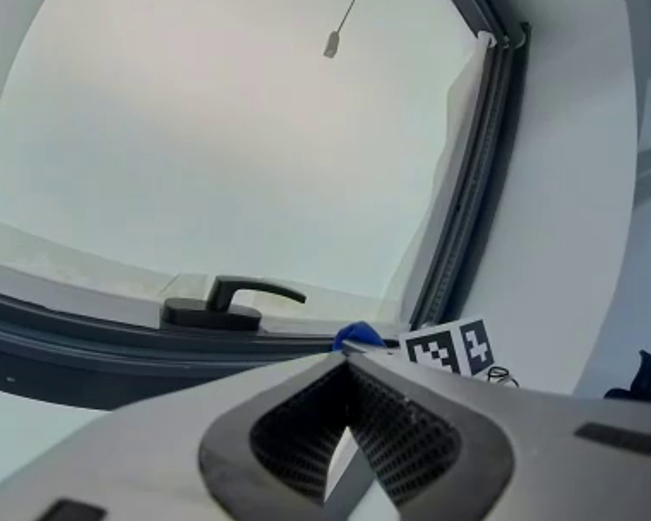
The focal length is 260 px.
### Distance to the spot at (x=316, y=96) exceeds distance to the spot at (x=242, y=81) by how much?
51 millimeters

### Tell me how far it is between the spot at (x=574, y=120) and the handle at pixel (x=225, y=295).
693 millimeters

### What's the camera's distance to the handle at pixel (x=225, y=295)?
294 millimeters

### Tell me the distance between the spot at (x=492, y=249) and the spot at (x=242, y=81).
520 millimeters

